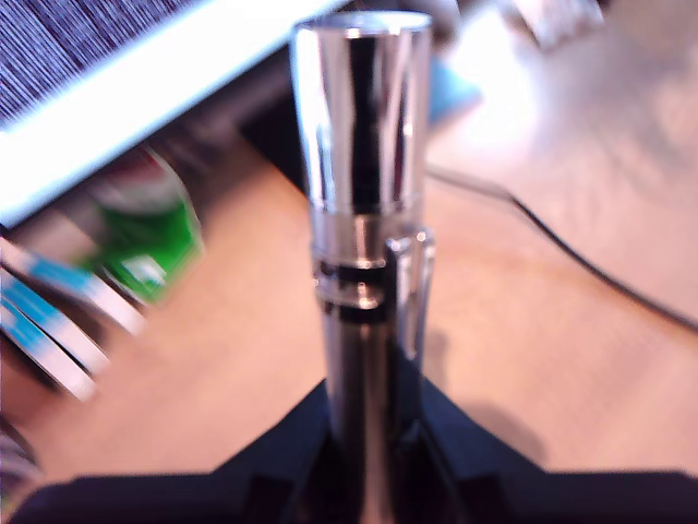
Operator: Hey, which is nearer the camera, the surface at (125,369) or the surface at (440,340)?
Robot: the surface at (440,340)
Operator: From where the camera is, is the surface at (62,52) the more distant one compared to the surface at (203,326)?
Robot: no
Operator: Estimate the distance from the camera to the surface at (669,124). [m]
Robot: 0.34 m
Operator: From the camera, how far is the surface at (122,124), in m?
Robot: 0.33 m
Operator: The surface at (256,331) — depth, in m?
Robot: 0.34 m
